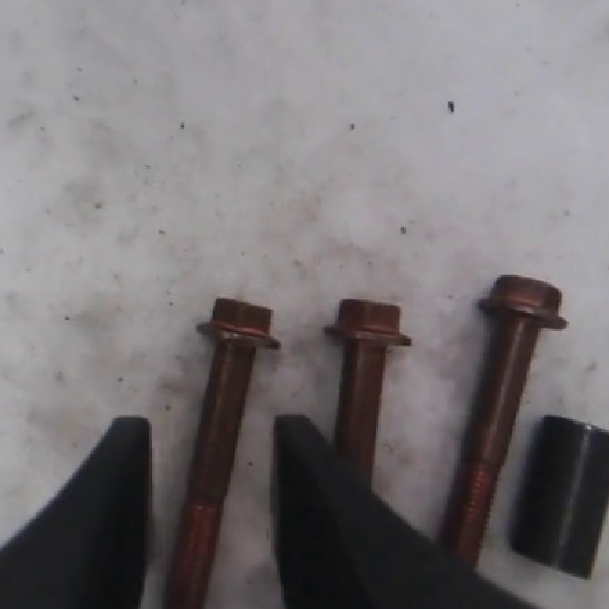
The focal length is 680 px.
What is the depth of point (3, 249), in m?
0.164
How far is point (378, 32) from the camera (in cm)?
18.0
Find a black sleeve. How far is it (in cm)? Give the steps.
Pixel: (568, 496)
Opposite edges: (546, 565), (582, 422)
Size in the image = √((582 − 546)² + (565 − 422)²) = 147 px
Actual size ≈ 3.3 cm
Distance from the camera = focal length × actual size ÷ size in the image = 680 × 3.3 ÷ 147 = 15.3 cm
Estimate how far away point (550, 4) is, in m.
0.186
